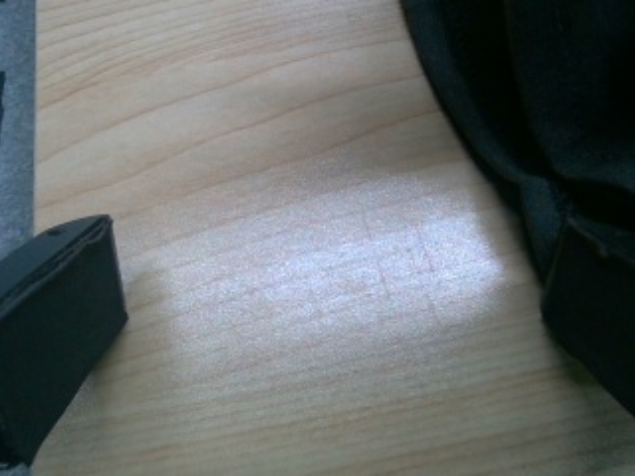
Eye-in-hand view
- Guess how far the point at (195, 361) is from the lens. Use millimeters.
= 97
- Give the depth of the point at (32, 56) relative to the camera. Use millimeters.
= 905
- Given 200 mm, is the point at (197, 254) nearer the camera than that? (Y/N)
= Y
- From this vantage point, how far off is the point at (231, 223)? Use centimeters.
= 10.9
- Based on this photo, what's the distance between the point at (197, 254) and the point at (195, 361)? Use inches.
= 1.0
